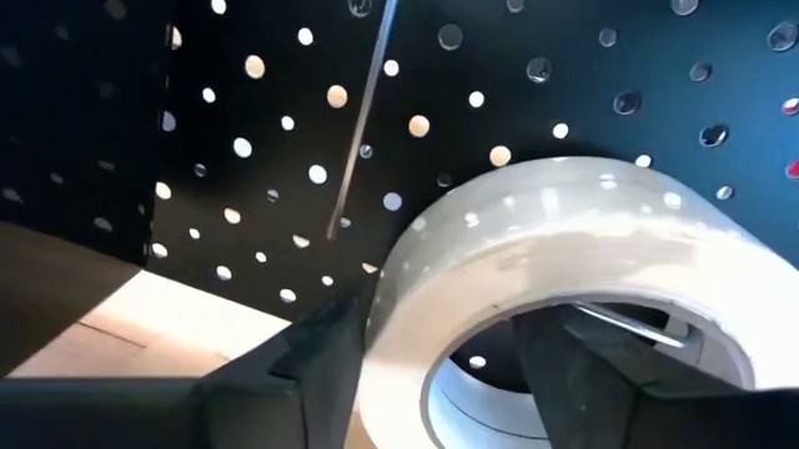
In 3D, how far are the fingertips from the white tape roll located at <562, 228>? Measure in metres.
Looks like 0.041 metres.
